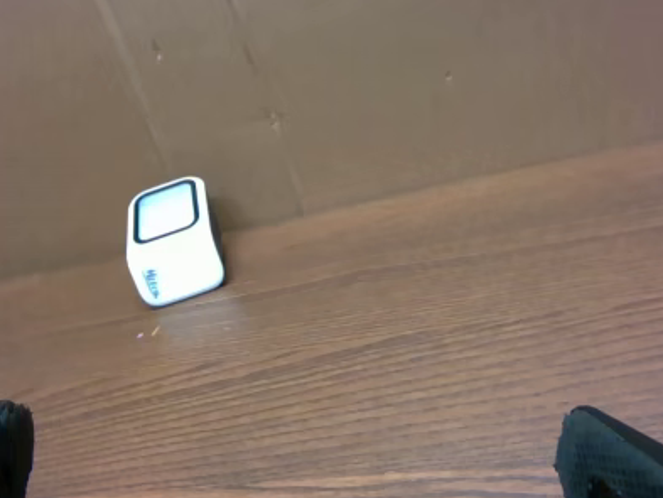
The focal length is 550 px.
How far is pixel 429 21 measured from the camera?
537mm

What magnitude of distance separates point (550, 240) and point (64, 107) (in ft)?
1.805

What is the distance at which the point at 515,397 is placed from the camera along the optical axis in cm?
33.4

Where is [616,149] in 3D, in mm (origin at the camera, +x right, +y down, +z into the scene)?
(295, -104, 580)

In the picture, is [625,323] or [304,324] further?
[304,324]

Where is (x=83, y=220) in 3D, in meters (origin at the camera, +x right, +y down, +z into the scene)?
(-0.331, -0.038, 0.708)

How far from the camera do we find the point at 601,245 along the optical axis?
0.444m

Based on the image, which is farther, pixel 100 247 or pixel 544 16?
pixel 100 247

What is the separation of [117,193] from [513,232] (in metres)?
0.475

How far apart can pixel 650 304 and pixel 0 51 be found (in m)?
0.689

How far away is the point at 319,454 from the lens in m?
0.336

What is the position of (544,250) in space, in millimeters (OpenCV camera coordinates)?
(173, 1, 458)

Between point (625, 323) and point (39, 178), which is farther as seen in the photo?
point (39, 178)

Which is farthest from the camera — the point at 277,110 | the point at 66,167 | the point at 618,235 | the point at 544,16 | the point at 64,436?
the point at 66,167

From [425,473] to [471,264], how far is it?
0.685 feet

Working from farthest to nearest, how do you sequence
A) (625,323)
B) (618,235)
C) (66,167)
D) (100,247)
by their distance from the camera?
(100,247)
(66,167)
(618,235)
(625,323)

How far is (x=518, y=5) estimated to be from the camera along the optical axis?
20.55 inches

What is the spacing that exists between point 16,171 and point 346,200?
0.432 meters

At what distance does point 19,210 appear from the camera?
714 millimetres

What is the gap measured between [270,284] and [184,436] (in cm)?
18.8

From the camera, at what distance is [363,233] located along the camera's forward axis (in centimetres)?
57.5

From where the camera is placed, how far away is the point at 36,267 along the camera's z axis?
0.761m

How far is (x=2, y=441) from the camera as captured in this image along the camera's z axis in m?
0.085
